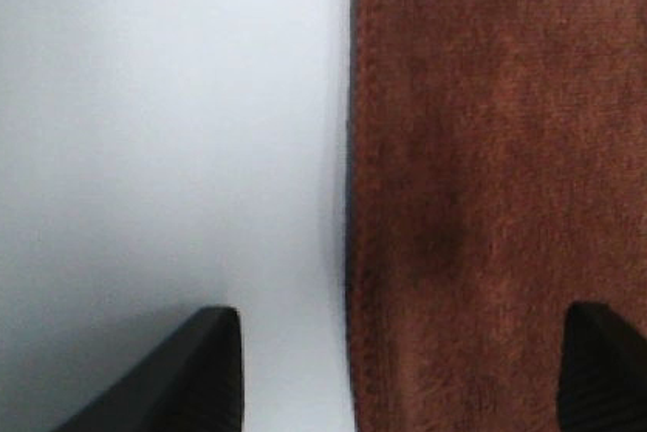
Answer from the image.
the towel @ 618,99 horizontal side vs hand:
right
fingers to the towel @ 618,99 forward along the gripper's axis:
3.0 inches
